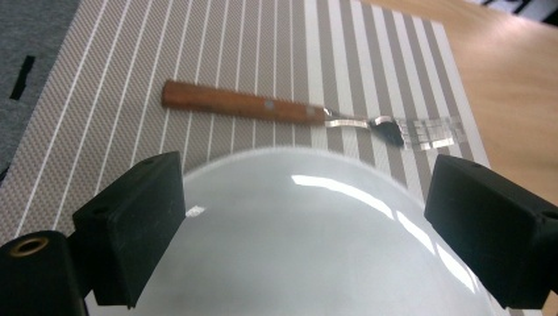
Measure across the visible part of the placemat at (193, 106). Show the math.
Real size ~ 31.8 cm
Edge pixels: (27, 123), (459, 79)
Size in the image = sqrt((459 - 27)**2 + (123 - 79)**2) = 434 px
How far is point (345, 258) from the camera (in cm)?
15.6
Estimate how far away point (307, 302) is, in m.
0.142
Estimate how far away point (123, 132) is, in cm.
15.5
